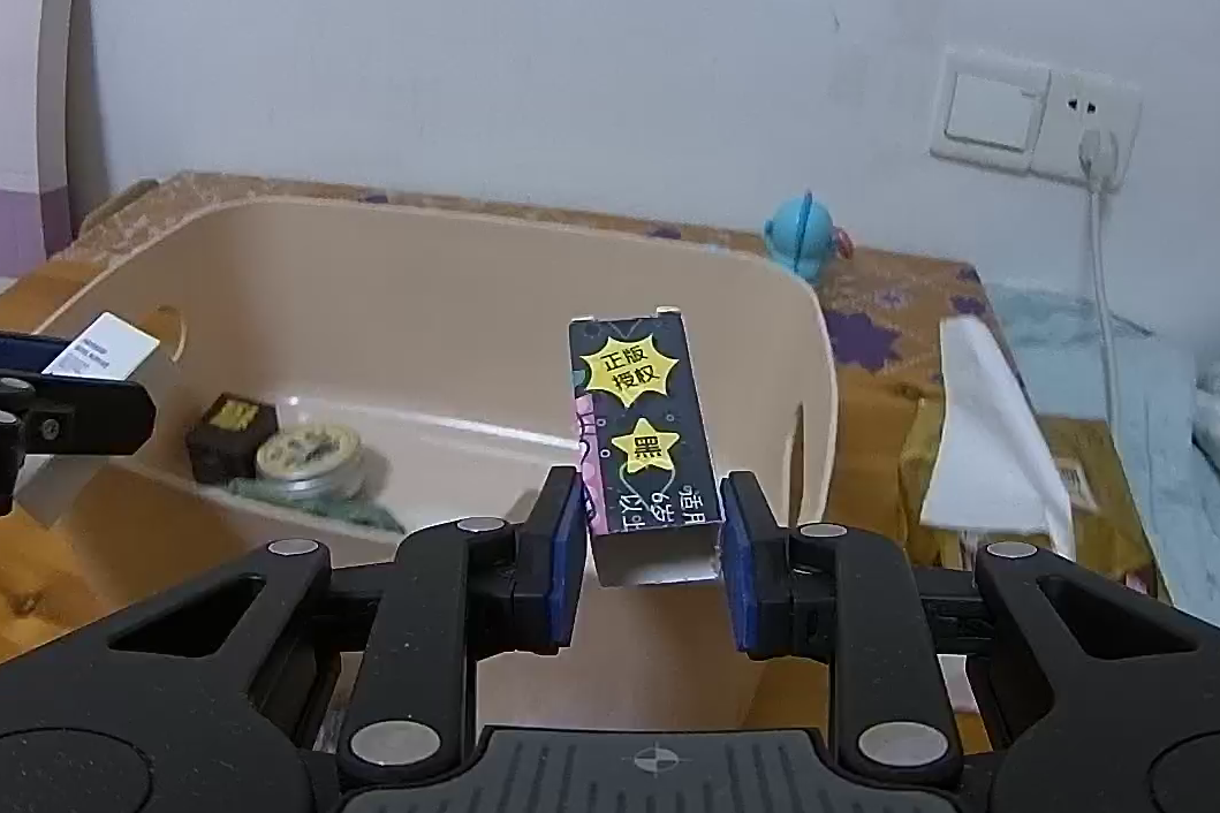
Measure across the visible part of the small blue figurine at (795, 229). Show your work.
Actual size ≈ 5.2 cm
Edges: (778, 207), (823, 265)
Size in pixels = sqrt((823 - 778)^2 + (265 - 207)^2) = 73 px
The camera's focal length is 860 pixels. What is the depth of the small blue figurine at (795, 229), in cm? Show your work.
Distance from the camera = focal length * actual size / size in pixels = 860 * 5.2 / 73 = 61.3 cm
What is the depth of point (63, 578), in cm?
31.0
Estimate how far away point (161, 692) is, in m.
0.057
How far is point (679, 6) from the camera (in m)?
0.638
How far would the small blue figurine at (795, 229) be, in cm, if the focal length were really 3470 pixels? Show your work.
Distance from the camera = focal length * actual size / size in pixels = 3470 * 5.2 / 73 = 247.2 cm
